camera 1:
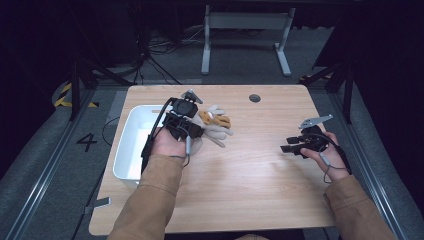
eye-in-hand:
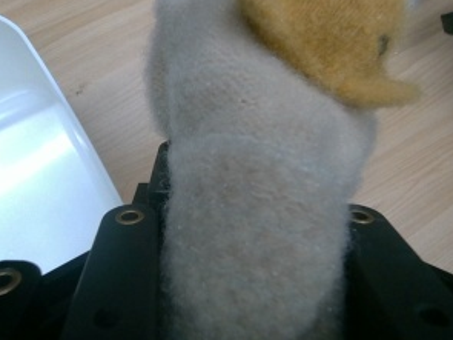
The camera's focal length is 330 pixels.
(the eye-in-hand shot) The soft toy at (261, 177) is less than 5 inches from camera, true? Yes
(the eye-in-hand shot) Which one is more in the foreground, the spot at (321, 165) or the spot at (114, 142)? The spot at (321, 165)
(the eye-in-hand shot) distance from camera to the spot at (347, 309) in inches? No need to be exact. 3 inches
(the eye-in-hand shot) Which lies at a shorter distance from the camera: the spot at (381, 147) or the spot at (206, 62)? The spot at (206, 62)
